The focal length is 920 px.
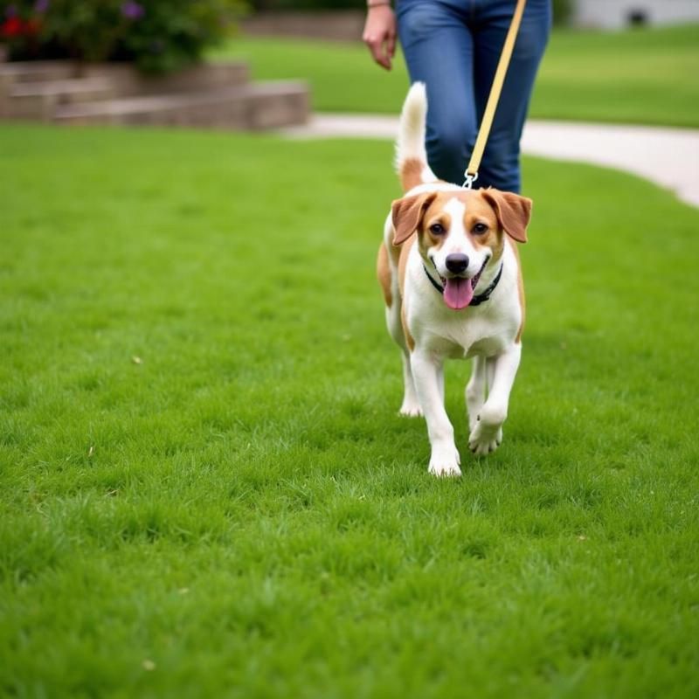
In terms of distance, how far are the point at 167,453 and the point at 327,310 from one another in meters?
2.51

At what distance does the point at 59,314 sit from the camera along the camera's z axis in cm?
601

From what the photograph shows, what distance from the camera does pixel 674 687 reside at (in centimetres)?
249

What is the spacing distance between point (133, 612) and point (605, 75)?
23984 millimetres

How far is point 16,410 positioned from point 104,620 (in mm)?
1996

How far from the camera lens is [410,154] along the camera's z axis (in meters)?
4.63

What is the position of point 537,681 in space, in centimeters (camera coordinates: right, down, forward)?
(51, 90, 251)

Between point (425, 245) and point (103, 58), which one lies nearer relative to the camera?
point (425, 245)

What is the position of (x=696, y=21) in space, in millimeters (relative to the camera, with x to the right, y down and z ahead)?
(14748, -13932, 39219)

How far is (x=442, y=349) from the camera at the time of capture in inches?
154

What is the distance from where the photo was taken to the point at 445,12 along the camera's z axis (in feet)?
15.4

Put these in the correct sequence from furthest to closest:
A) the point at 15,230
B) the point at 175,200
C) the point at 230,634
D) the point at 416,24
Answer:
the point at 175,200, the point at 15,230, the point at 416,24, the point at 230,634

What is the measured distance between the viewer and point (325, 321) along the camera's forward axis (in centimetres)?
611

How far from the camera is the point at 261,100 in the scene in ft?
55.8

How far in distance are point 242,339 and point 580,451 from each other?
2.34m

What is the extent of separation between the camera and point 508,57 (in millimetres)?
4582

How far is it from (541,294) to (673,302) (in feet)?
3.04

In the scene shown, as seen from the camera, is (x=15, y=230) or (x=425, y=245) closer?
(x=425, y=245)

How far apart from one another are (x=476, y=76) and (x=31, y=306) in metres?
3.24

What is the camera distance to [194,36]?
655 inches

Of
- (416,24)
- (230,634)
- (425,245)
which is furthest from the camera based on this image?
(416,24)

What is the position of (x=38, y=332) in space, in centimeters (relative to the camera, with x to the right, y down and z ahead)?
(-190, -10, 563)
